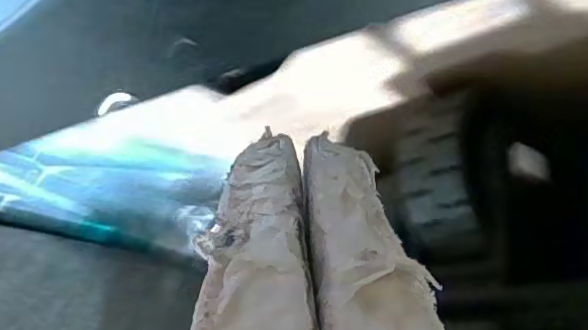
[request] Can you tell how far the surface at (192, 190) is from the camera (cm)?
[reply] 73 cm or so.
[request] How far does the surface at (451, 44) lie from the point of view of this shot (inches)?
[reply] Roughly 19 in.
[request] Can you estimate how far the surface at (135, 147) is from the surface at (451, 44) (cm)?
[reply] Best guess: 33 cm.
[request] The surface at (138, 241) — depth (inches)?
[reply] Depth: 30 in.
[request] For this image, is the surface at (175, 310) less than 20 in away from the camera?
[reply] no
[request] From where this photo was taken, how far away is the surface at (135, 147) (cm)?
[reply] The depth is 66 cm.
